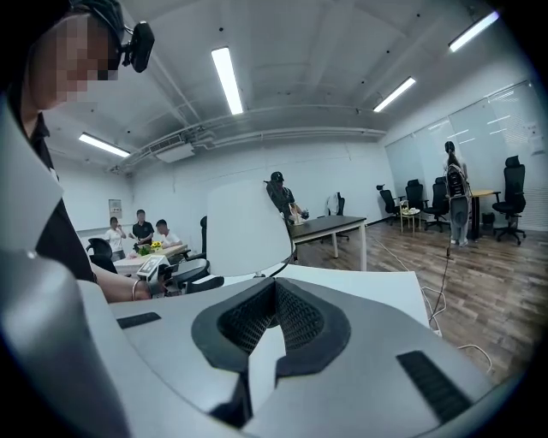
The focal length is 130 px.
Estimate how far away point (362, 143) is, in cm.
331.0
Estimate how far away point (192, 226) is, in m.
3.088
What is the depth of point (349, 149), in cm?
330.1
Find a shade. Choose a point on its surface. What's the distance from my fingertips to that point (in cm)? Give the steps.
Where the fingertips would meet: pixel (266, 276), depth ≈ 10.7 cm
Shade: pixel (244, 227), depth ≈ 24.5 cm
Ahead = object depth − fingertip depth = 24.5 − 10.7 = 13.8 cm
Right of the fingertips ≈ -5.1 cm
Down from the fingertips ≈ -3.1 cm
Total distance = √(ahead² + right² + down²) = √(13.8² + (-5.1)² + (-3.1)²) = 15.0 cm
